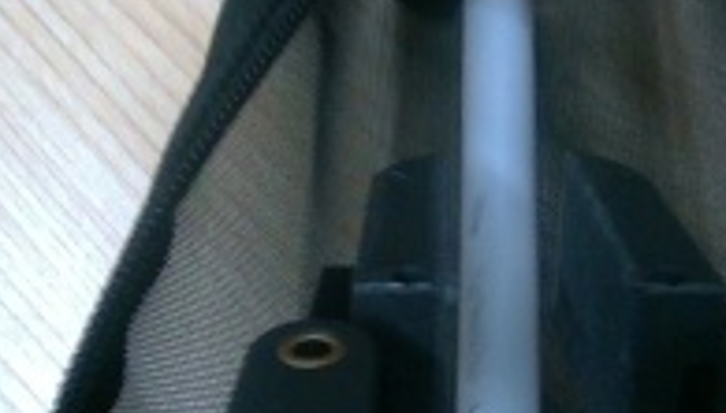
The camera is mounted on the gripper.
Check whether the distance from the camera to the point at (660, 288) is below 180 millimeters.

Yes.

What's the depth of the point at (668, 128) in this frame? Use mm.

149 millimeters, roughly.

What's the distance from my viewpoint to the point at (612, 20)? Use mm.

It's about 157 millimeters away.

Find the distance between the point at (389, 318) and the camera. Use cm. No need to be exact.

Looks like 8 centimeters.

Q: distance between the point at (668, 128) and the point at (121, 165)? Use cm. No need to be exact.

The distance is about 11 centimeters.

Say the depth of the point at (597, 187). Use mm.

Close to 92 millimeters.

